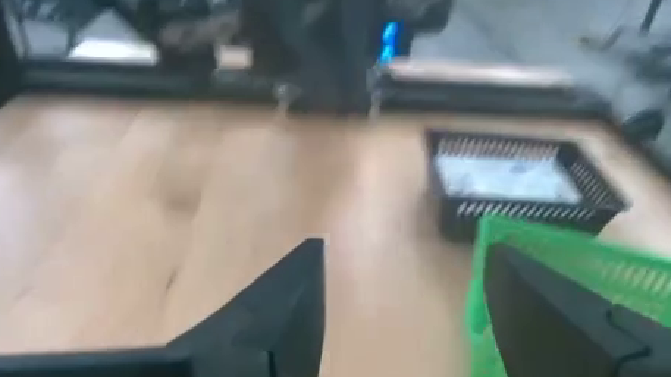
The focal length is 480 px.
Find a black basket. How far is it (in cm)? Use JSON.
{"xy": [585, 216], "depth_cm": 36.7}
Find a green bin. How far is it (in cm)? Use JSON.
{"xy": [659, 286], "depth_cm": 32.2}
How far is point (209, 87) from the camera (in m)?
0.552
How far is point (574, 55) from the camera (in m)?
3.718
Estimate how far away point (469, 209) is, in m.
0.365
